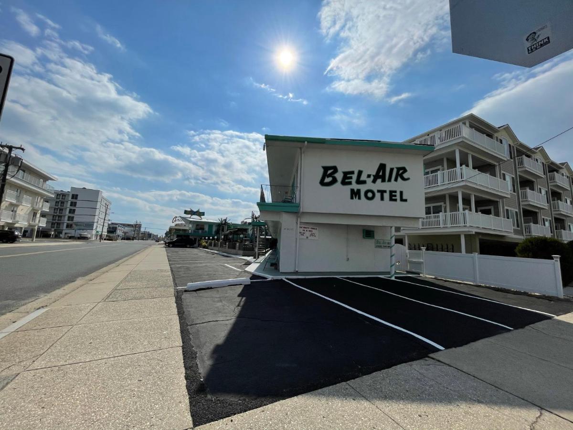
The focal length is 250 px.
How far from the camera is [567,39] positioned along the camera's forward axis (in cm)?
309

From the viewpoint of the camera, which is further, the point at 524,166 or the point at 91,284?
the point at 524,166

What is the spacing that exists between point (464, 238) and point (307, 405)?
2024 centimetres

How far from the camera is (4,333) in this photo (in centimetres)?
391

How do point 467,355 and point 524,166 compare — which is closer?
point 467,355

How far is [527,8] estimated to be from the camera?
323 cm

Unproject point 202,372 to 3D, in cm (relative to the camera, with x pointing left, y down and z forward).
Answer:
(100, 187, 290)

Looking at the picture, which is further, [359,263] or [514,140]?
[514,140]

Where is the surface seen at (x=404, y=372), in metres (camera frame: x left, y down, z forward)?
(-1.47, 1.97, 3.06)

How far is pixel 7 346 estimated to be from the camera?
11.4 ft

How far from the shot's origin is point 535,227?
22047 mm

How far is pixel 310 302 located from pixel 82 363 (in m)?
4.77

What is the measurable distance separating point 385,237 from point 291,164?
688 centimetres

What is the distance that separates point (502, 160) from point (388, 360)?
2467 cm

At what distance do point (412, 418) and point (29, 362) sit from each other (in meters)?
4.34

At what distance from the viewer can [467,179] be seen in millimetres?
16547

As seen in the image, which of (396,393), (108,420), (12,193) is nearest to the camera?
(108,420)

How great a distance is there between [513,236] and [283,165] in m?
20.0

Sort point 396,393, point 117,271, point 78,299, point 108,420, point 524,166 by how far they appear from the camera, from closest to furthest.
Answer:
point 108,420 < point 396,393 < point 78,299 < point 117,271 < point 524,166

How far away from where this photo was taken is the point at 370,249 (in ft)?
41.5

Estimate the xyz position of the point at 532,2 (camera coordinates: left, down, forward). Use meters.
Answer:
(-3.20, -2.77, 3.20)

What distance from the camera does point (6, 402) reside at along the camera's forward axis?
224 cm

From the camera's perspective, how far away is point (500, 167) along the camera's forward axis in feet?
67.8
